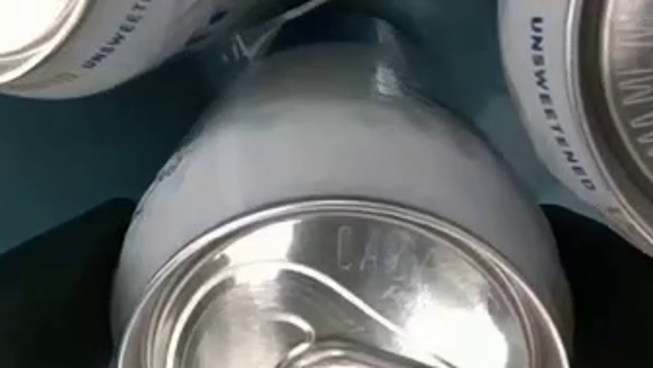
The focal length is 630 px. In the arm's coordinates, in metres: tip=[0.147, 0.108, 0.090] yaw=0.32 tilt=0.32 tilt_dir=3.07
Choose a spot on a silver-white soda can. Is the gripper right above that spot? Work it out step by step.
Silver-white soda can: at (341, 335)
Going straight down, the gripper lands at: (334, 236)
Offset right in the image ≈ 0.009 m
Offset up in the image ≈ 0.003 m
Image right, in the arm's axes = (cos(yaw), sin(yaw)) = (cos(0.32), sin(0.32)) = (0.949, 0.315)
Image up, in the arm's axes = (-sin(yaw), cos(yaw)) = (-0.315, 0.949)
Move = offset right · image right + offset up · image up = 0.009 · (0.949, 0.315) + 0.003 · (-0.315, 0.949) = (0.008, 0.006) m
Goal = tip + move = (0.147, 0.108) + (0.008, 0.006) = (0.155, 0.114) m
Distance to move = √(0.008² + 0.006²) = 0.010 m
Lined up (within 0.02 m)? 0.010 < 0.02, so yes
